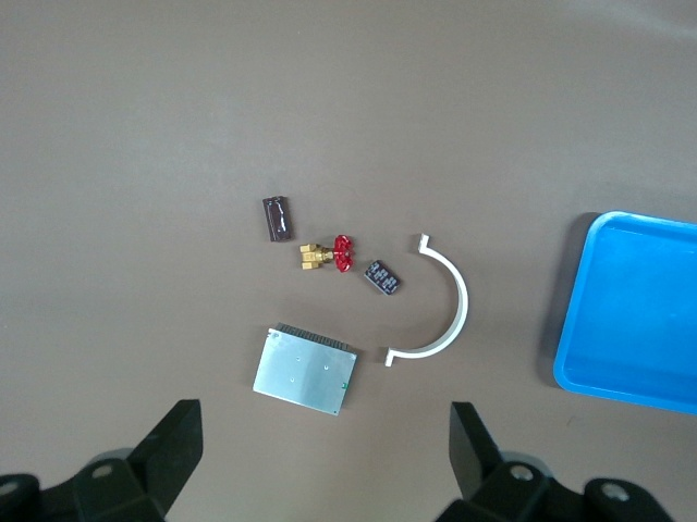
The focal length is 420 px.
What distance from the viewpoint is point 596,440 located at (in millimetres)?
644

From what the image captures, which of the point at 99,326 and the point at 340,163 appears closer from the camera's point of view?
the point at 340,163

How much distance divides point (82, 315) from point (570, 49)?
80.8 centimetres

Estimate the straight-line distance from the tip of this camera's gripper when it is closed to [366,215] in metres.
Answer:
0.467

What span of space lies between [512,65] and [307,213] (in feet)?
1.148

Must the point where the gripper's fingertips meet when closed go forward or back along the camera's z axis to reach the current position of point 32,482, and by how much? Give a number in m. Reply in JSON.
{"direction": "back", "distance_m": 0.064}

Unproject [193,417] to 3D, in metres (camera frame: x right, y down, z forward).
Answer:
(-0.054, 0.052, 0.143)

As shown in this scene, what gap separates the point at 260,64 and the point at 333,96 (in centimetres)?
11.1

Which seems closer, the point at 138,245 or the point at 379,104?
the point at 379,104

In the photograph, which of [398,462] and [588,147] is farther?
[398,462]

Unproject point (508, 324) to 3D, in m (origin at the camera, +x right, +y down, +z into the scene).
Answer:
(0.231, 0.088, 0.624)

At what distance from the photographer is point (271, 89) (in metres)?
0.591

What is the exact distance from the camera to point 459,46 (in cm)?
57.5

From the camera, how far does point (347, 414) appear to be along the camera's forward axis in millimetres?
652

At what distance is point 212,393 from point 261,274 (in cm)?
20.5

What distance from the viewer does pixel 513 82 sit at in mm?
579

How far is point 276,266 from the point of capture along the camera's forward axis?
625 millimetres

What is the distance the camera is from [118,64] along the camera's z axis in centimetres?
59.4

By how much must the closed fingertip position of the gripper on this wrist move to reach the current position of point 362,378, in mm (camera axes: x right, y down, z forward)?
(26, 111, 479)

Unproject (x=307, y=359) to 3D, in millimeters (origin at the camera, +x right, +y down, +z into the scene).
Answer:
(-63, 134, 603)

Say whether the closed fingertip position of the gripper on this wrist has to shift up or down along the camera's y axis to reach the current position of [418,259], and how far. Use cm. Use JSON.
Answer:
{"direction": "up", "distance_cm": 7.1}

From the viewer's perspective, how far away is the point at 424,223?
0.609 metres

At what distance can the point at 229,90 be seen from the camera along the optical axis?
1.946 ft

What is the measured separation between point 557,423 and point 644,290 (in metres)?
0.236

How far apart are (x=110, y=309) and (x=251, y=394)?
0.251 meters
